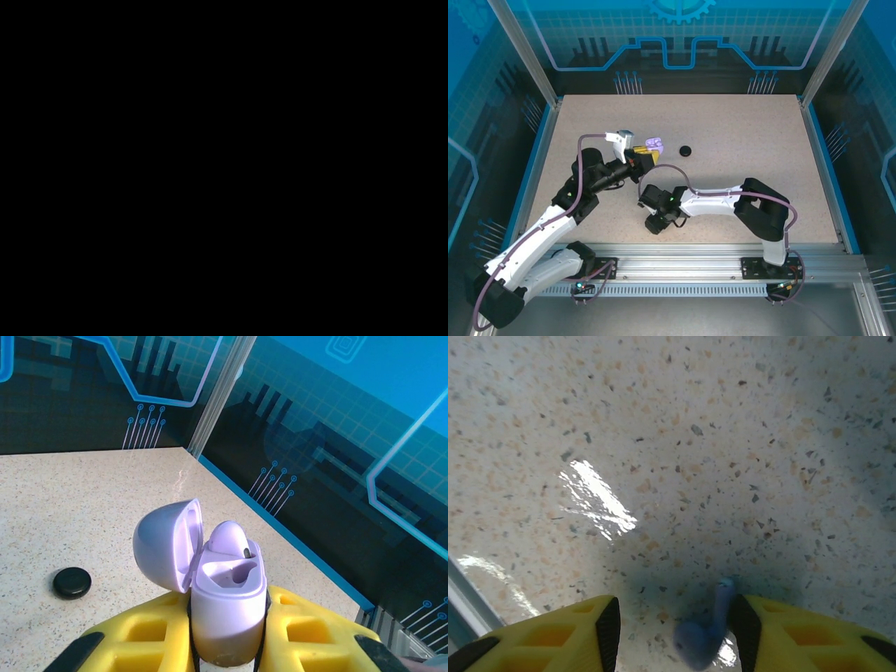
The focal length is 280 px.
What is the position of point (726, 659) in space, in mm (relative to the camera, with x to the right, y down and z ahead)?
(19, 55, 99)

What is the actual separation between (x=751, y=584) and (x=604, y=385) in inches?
3.33

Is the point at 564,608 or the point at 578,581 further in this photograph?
the point at 578,581

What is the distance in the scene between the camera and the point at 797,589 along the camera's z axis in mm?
91

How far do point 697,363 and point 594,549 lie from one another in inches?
2.90

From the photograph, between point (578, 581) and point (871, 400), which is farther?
point (578, 581)

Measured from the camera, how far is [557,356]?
94mm

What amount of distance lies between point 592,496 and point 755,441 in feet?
0.194

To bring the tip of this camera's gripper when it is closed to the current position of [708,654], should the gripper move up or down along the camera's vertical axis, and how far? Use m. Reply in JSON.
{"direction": "down", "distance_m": 0.018}

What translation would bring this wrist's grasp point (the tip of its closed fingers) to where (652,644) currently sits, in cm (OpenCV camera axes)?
(-0.9, 1.7, 1.0)

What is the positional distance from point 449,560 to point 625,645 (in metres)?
0.082

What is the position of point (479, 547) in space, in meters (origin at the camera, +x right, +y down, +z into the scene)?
(-0.078, 0.016, 0.110)

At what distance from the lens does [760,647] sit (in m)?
0.069

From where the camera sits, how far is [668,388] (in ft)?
0.294

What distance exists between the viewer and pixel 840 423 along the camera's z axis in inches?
3.26

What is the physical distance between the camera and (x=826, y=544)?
3.47 inches

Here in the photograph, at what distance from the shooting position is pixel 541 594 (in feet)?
0.354

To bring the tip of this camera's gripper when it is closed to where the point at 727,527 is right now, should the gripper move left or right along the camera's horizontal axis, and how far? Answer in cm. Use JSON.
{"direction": "right", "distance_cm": 1.7}

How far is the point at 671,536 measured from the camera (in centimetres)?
9.6

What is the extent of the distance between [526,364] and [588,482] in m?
0.047

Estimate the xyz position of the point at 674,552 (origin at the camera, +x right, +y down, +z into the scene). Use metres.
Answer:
(0.001, 0.016, 0.097)

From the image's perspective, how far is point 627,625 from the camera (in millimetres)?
104

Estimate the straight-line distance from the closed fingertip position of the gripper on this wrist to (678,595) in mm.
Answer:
6

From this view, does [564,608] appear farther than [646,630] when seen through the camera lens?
No

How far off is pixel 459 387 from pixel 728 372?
0.325 feet
